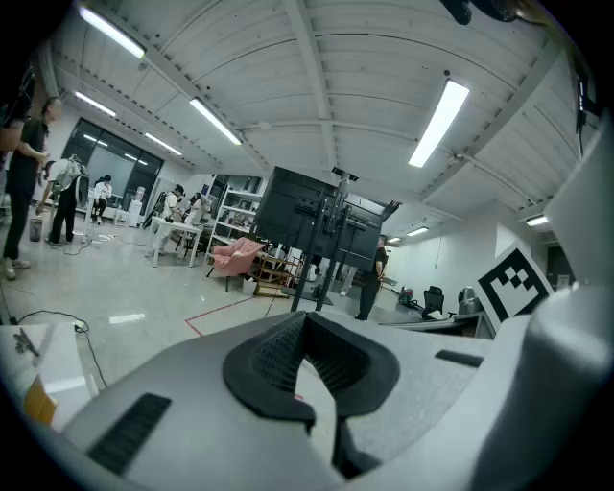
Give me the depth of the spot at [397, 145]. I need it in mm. 1724 mm
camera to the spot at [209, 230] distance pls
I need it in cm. 354.1 cm
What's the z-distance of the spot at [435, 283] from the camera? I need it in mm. 3140 mm
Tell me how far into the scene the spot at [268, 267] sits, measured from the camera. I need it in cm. 273.6 cm
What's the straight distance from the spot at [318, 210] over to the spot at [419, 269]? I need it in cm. 442.7 cm
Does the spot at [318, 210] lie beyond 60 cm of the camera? Yes
